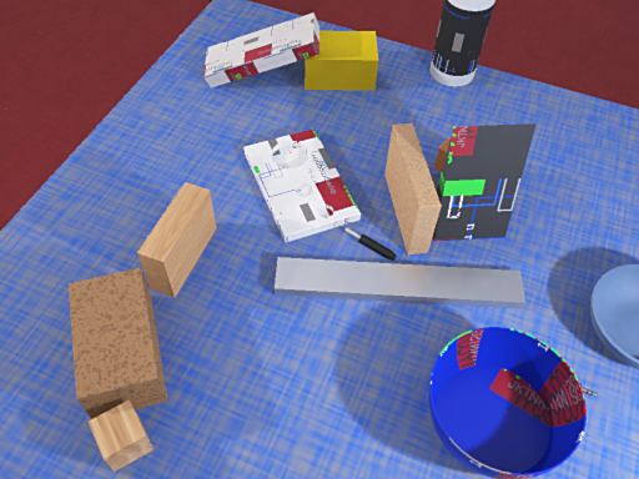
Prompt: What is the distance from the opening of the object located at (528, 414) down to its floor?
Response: 0.04 m

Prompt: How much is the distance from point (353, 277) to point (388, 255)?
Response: 0.04 m

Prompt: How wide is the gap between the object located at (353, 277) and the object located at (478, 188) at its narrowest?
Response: 0.04 m

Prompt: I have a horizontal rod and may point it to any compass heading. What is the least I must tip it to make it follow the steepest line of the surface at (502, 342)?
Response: 79°

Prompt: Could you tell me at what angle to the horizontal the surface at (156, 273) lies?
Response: 90°

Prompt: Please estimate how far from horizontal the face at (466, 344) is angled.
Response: 80°

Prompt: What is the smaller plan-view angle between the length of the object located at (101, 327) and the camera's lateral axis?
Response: 74°

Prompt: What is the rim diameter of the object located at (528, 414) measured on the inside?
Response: 0.11 m

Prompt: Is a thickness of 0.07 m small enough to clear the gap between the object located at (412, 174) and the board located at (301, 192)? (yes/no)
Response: No

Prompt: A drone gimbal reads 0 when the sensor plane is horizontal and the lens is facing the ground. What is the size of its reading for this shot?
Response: 36°

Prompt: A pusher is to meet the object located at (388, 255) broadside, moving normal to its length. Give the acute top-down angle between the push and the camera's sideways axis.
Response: 56°

